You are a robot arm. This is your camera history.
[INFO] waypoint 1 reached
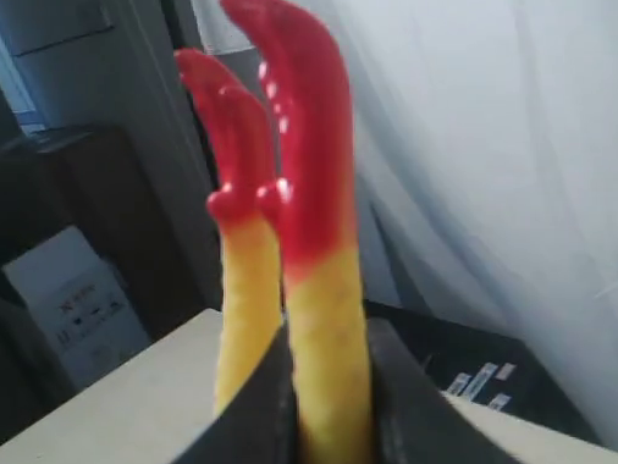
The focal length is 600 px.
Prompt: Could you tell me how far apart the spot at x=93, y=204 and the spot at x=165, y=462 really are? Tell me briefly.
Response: Just about 1.11 m.

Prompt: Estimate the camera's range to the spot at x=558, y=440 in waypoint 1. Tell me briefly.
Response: 0.51 m or so.

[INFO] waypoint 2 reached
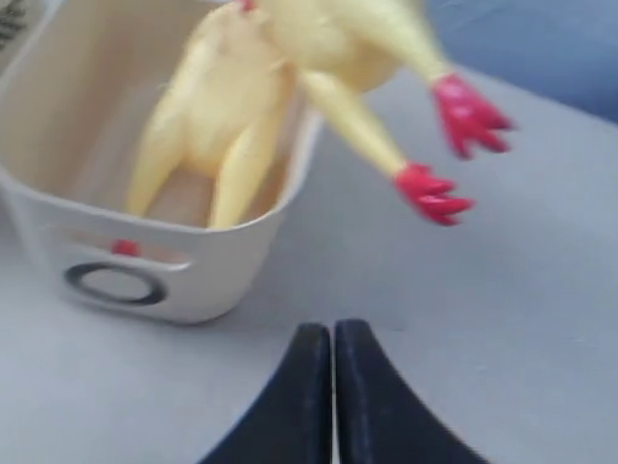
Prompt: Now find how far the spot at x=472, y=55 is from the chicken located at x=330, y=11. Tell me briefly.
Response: Close to 0.50 m.

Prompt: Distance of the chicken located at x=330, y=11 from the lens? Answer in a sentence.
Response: It's roughly 0.34 m from the lens.

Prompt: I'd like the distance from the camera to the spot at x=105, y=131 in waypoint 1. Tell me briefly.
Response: Looks like 1.64 m.

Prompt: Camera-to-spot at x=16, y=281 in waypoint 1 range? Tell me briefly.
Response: 1.32 m or so.

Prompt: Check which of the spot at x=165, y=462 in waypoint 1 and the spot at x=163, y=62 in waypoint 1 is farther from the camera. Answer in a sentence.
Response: The spot at x=163, y=62 in waypoint 1 is more distant.

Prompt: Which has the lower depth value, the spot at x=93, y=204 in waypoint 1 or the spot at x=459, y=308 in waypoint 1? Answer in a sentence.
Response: The spot at x=459, y=308 in waypoint 1 is closer to the camera.

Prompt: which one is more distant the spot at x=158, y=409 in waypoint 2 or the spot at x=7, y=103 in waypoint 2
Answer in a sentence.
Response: The more distant is the spot at x=158, y=409 in waypoint 2.

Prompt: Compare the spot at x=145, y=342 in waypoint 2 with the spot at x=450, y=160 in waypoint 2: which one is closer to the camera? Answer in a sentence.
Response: Pretty sure it's the spot at x=145, y=342 in waypoint 2.

